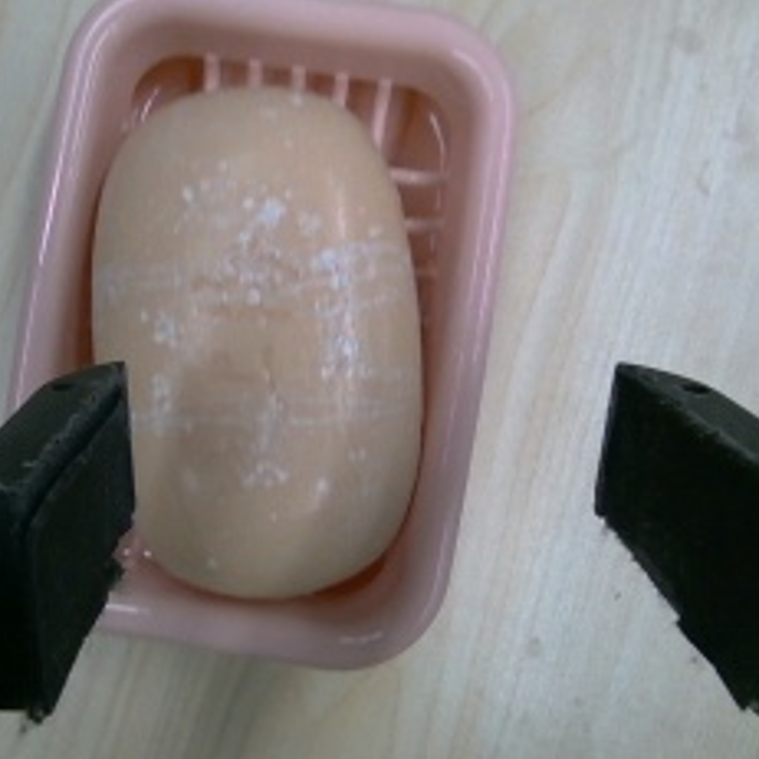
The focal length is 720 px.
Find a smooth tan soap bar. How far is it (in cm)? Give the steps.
Location: (254, 290)
Opposite edges: (232, 93), (282, 597)
Span in pixels = sqrt((282 - 232)**2 + (597 - 93)**2) = 506 px
Real span ~ 8.9 cm
Depth = focal length * real span / span in pixels = 720 * 8.9 / 506 = 12.7 cm
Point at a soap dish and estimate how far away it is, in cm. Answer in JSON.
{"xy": [182, 37], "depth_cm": 13.8}
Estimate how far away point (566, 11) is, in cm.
16.1
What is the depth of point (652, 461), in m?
0.089
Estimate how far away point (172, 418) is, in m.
0.118
